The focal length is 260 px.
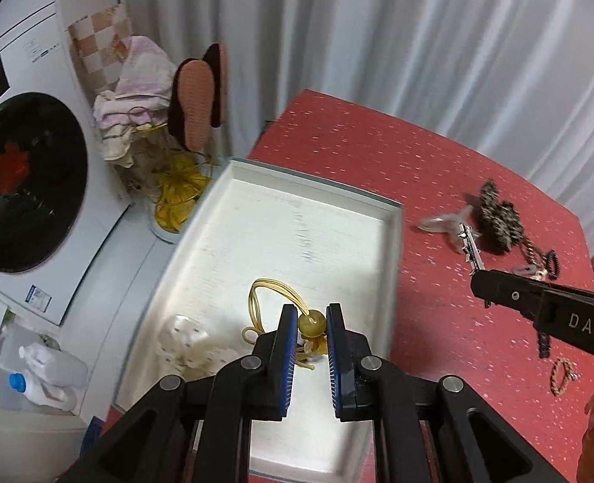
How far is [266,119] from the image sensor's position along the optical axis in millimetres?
820

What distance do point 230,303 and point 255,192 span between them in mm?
138

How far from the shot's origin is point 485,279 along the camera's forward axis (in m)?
0.139

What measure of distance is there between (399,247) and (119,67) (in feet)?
3.006

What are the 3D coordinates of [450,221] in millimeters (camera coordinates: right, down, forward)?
(190, -26, 289)

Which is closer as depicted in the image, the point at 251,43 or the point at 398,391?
the point at 398,391

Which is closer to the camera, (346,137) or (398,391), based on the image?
(398,391)

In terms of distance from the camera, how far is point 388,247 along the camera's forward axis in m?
0.277

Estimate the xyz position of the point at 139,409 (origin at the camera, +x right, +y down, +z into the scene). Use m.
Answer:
(-0.042, 0.043, 0.050)

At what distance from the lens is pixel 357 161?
1.194ft

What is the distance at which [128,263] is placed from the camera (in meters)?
0.842

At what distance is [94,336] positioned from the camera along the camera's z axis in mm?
688

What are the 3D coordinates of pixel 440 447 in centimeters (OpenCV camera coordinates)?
(3.6, 5.4, 4.5)

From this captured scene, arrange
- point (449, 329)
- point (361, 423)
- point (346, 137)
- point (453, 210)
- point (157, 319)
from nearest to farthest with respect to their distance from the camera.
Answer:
point (361, 423) → point (157, 319) → point (449, 329) → point (453, 210) → point (346, 137)

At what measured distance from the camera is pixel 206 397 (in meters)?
0.064

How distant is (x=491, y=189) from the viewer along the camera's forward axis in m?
0.314

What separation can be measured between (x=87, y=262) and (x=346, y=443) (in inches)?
40.03

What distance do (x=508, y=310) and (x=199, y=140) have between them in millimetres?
704

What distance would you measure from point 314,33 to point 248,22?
0.198m

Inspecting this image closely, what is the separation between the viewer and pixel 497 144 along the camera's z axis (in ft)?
1.758

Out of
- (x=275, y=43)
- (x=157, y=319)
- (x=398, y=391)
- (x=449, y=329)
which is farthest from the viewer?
(x=275, y=43)

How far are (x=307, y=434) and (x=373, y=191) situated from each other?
0.292m

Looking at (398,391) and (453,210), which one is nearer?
(398,391)
